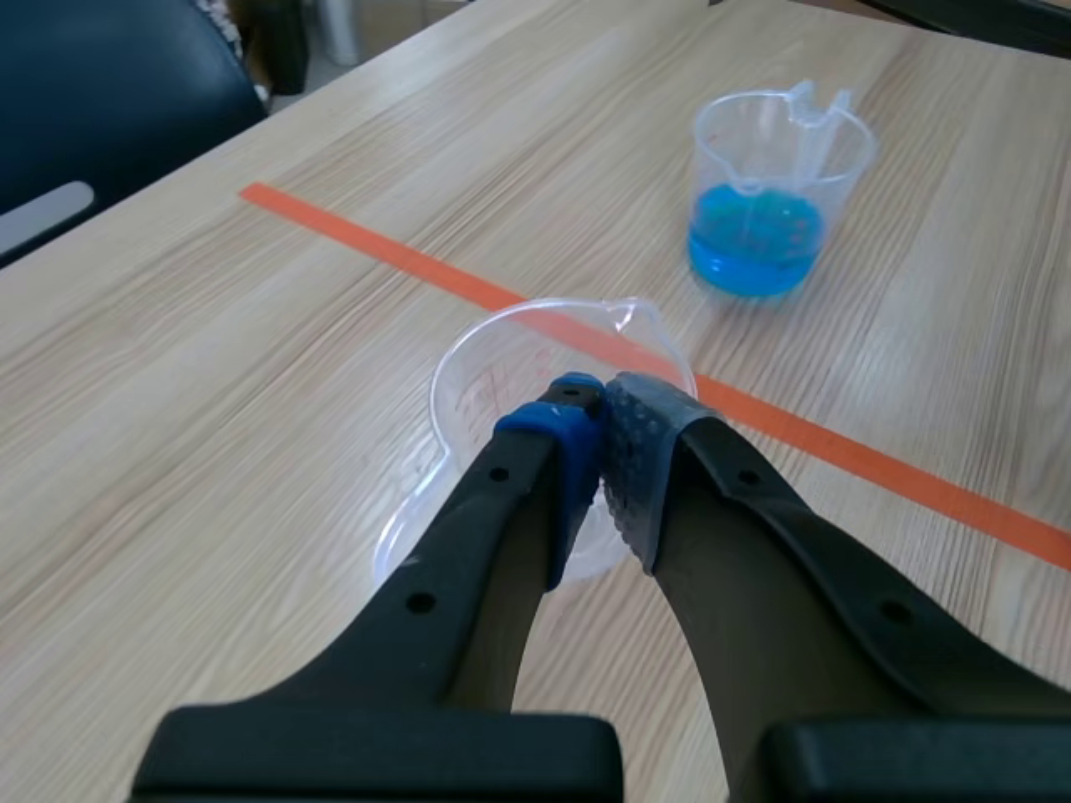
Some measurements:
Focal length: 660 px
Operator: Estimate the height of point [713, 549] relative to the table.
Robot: Its height is 188 mm.
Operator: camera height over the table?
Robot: It's 265 mm up.
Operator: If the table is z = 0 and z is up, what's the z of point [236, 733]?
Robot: It's 219 mm up.
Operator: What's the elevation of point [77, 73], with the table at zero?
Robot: It's 29 mm up.
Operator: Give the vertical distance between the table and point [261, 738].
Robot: It's 219 mm up.
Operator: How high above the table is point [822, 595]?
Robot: Its height is 204 mm.
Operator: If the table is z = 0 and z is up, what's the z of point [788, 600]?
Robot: It's 199 mm up.
